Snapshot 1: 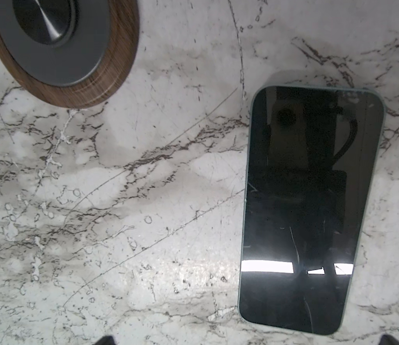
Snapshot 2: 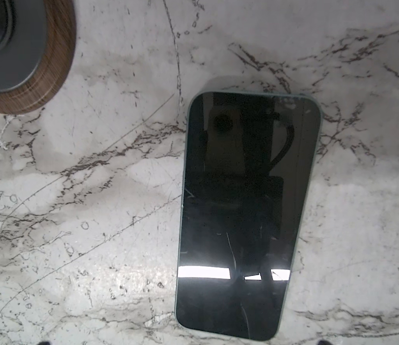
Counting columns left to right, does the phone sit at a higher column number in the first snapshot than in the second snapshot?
Yes
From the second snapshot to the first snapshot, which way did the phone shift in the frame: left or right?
Right
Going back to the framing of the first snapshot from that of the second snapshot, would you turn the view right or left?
Left
